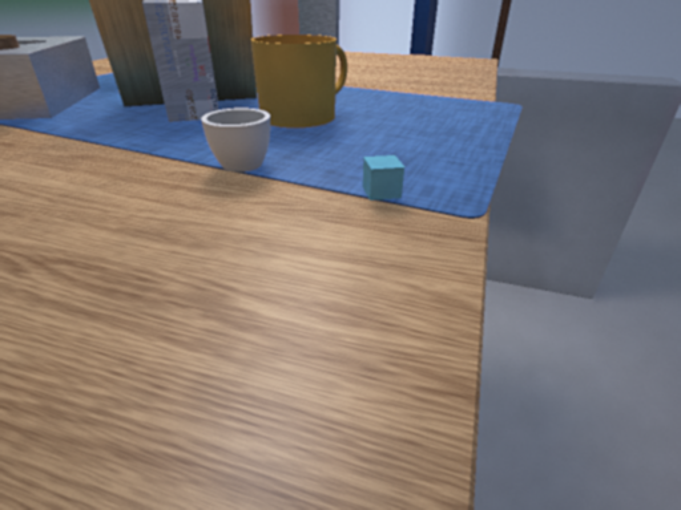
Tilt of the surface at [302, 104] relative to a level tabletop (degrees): 89 degrees
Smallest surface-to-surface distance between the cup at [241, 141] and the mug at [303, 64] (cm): 9cm
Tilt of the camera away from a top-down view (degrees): 56 degrees
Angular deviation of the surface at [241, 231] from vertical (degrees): 90 degrees
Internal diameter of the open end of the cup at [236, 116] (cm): 5cm
